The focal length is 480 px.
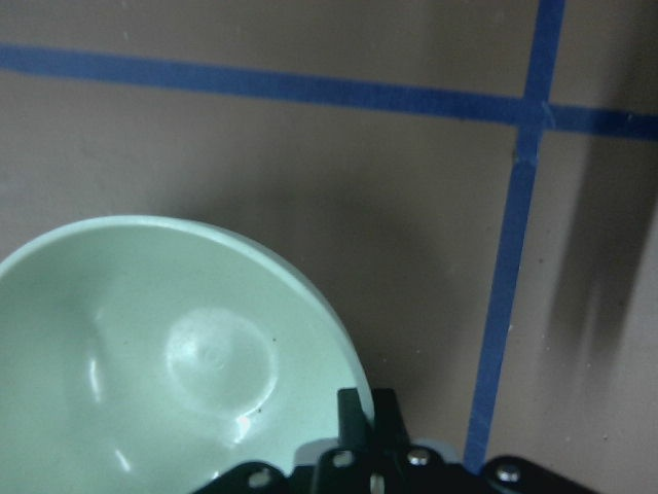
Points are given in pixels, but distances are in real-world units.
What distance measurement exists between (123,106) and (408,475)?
161 mm

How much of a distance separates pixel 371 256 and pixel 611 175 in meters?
0.100

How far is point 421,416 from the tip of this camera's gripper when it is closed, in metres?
0.056

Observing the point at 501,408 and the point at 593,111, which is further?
the point at 501,408

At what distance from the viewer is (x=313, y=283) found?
0.194 meters

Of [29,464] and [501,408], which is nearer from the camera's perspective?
[29,464]

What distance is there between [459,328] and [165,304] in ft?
0.397

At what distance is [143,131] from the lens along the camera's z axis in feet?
0.599

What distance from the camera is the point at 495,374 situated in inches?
8.02

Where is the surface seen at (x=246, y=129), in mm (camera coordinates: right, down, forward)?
(-34, -44, 183)

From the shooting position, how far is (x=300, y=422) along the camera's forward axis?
0.188m

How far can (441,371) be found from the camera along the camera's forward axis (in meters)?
0.203

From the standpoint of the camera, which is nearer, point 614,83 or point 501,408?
point 614,83

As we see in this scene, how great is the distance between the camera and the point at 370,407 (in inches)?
5.54

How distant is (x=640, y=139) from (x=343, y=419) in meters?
0.156

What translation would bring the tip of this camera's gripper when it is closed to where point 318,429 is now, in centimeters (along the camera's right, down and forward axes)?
(-1.7, 1.1, 2.2)

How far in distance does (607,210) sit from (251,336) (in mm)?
152

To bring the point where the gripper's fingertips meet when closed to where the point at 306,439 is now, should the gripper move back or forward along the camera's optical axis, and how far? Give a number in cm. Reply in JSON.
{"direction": "forward", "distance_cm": 2.5}

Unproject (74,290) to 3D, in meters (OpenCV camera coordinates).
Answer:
(-0.096, 0.017, 0.175)

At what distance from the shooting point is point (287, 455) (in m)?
0.188

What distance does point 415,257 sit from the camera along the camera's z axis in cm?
19.3

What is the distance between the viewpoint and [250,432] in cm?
19.9

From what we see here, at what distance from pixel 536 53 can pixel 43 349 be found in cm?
21.3

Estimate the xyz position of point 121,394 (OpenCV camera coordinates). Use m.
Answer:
(-0.087, 0.061, 0.192)

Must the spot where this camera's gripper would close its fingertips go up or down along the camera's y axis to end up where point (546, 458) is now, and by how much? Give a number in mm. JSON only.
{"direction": "down", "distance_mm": 36}
